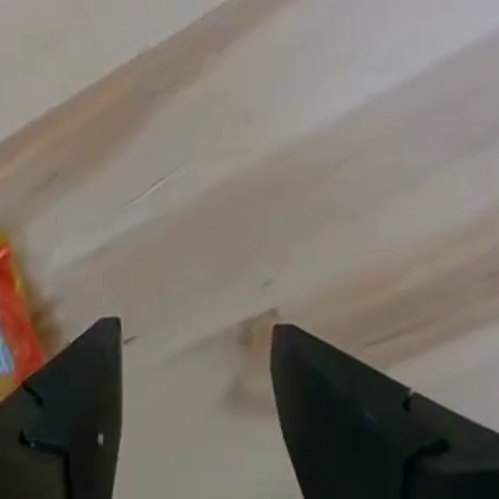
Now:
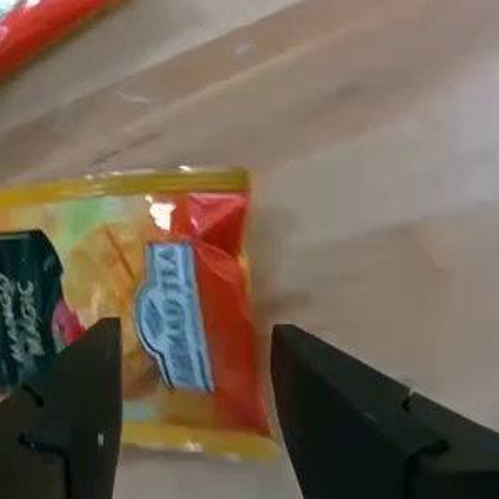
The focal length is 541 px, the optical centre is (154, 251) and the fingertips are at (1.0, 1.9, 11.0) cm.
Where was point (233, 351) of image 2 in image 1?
[20, 342]
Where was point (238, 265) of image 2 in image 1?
[14, 288]
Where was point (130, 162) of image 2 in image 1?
out of view
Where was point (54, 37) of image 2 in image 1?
out of view
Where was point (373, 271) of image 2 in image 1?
[93, 276]
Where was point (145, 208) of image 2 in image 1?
out of view
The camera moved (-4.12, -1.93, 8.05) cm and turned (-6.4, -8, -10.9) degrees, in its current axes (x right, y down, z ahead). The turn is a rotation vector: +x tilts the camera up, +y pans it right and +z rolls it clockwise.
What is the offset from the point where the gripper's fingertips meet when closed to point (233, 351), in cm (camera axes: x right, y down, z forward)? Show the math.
In image 1: (20, 342)
Lens distortion: small
Corrected for the turn = (20, 342) rotated by (6.4, 8, 10.9) degrees = (90, 261)
Parallax in x = 90 − 233 = -143 px
Pixels from centre = 90 − 154 = -64 px
Depth = (focal length × move right − pixels from centre × move ahead) ÷ parallax = (541 × (-4.12) − (-64) × 8.05) ÷ (-143) = (-2228.92 − (-515.2)) ÷ (-143) = -1713.72 ÷ (-143) = 12.0 cm
Right of the camera = (x − centre x) × depth ÷ focal length = (233 − 154) × 12.0 ÷ 541 = 1.8 cm
Down from the camera = (y − centre y) × depth ÷ focal length = (351 − 251) × 12.0 ÷ 541 = 2.2 cm
Offset = (right, down, depth) − fingertips = (1.8, 2.2, 12.0) − (1.0, 1.9, 11.0) = (0.8, 0.3, 1.0) cm
Between the fingers? maybe
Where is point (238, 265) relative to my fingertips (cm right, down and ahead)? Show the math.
In image 1: (14, 288)
Lens distortion: small
Corrected for the turn = (14, 288) rotated by (6.4, 8, 10.9) degrees = (93, 208)
Parallax in x = 93 − 238 = -145 px
Pixels from centre = 93 − 154 = -61 px
Depth = (focal length × move right − pixels from centre × move ahead) ÷ parallax = (541 × (-4.12) − (-61) × 8.05) ÷ (-145) = (-2228.92 − (-491.05)) ÷ (-145) = -1737.87 ÷ (-145) = 12.0 cm
Right of the camera = (x − centre x) × depth ÷ focal length = (238 − 154) × 12.0 ÷ 541 = 1.9 cm
Down from the camera = (y − centre y) × depth ÷ focal length = (265 − 251) × 12.0 ÷ 541 = 0.3 cm
Offset = (right, down, depth) − fingertips = (1.9, 0.3, 12.0) − (1.0, 1.9, 11.0) = (0.9, -1.6, 1.0) cm
Between the fingers? no
